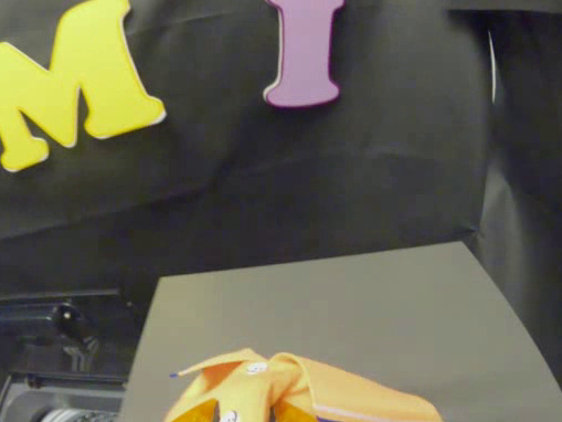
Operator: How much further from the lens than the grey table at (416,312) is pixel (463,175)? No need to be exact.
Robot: Seen from the camera, pixel (463,175) lies further off than the grey table at (416,312) by about 35 cm.
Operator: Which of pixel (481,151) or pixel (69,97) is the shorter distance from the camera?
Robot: For pixel (481,151) versus pixel (69,97), closer to the camera is pixel (69,97).
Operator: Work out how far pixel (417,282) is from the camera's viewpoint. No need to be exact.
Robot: The camera depth at pixel (417,282) is 34 cm.
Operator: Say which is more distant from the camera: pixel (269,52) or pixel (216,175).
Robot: Of pixel (269,52) and pixel (216,175), the more remote from the camera is pixel (216,175).
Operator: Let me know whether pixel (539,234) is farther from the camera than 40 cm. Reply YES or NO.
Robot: YES
